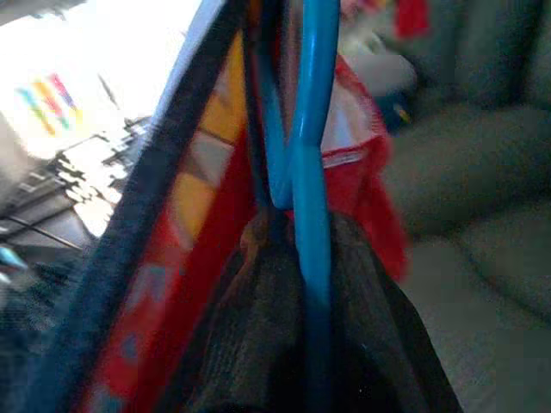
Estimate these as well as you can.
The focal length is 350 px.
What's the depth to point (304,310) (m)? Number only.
0.064
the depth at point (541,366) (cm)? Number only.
40.5
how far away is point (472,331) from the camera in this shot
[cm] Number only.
47.5
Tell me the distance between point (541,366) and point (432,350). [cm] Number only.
47.8
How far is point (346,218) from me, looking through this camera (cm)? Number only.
8.0
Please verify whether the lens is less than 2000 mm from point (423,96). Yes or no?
yes
